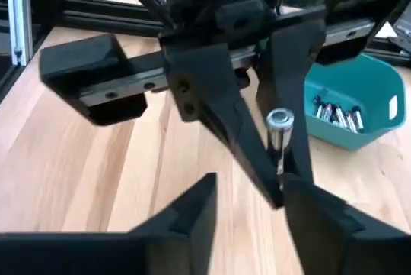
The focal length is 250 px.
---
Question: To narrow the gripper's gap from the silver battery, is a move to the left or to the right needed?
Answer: Right

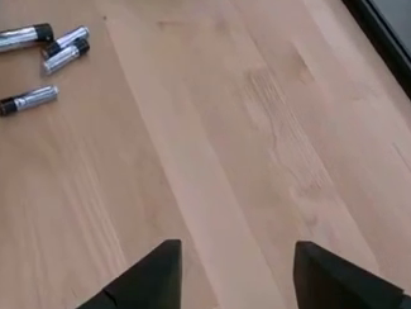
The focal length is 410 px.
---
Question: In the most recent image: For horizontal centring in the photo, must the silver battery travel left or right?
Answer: Right

